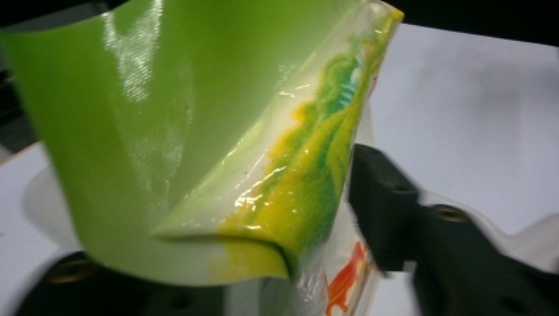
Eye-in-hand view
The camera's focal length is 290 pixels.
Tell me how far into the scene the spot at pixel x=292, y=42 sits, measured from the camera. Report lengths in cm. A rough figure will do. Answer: 7cm
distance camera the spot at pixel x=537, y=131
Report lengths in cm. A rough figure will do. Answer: 31cm
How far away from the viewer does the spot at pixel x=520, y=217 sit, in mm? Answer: 234mm
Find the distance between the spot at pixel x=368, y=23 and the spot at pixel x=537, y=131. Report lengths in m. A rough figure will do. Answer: 0.34m
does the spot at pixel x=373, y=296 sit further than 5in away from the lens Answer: Yes
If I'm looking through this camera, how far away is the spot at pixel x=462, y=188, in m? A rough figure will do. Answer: 0.26m
